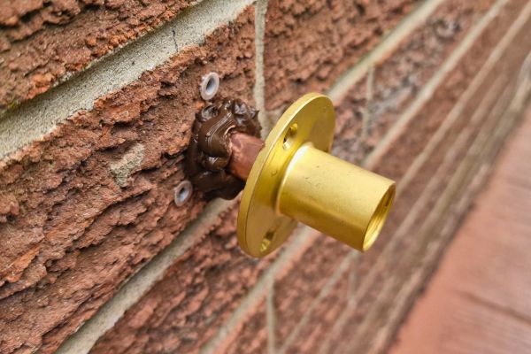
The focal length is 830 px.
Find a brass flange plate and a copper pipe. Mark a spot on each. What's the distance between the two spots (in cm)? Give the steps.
Brass flange plate: at (272, 173), depth ~ 26.6 cm
Copper pipe: at (243, 154), depth ~ 27.2 cm
Difference in the image plane ~ 1.1 cm
Depth difference = 27.2 - 26.6 = 0.6 cm
Straight-line distance = sqrt(difference in the image plane**2 + depth difference**2) = sqrt(1.1**2 + 0.6**2) = 1.3 cm
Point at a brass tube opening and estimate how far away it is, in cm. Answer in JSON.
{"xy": [379, 219], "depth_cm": 28.2}
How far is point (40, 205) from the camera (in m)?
0.237
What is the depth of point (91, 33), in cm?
23.0
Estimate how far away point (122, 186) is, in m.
0.258
